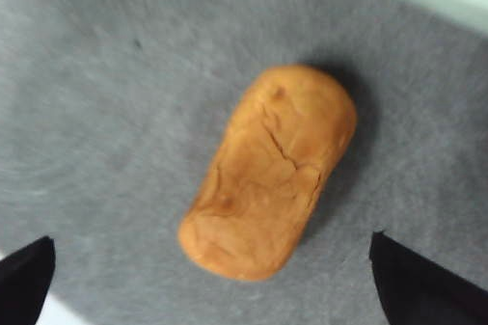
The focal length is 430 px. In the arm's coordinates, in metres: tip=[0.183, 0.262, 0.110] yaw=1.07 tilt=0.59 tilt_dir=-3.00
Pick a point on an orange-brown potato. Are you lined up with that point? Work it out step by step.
Orange-brown potato: pixel (288, 132)
Spot straight below the gripper: (256, 234)
Gap right in the image: about 0.013 m
Gap up in the image: about 0.038 m
Image right, in the arm's axes = (cos(yaw), sin(yaw)) = (cos(1.07), sin(1.07)) = (0.480, 0.877)
Image up, in the arm's axes = (-sin(yaw), cos(yaw)) = (-0.877, 0.480)
Move = gap right * image right + gap up * image up = 0.013 * (0.480, 0.877) + 0.038 * (-0.877, 0.480) = (-0.027, 0.030) m
Target = tip + move = (0.183, 0.262) + (-0.027, 0.030) = (0.156, 0.292) m
Length of the move = sqrt((-0.027)^2 + 0.030^2) = 0.040 m
Lined up (within 0.02 m)? 0.040 >= 0.02, so no
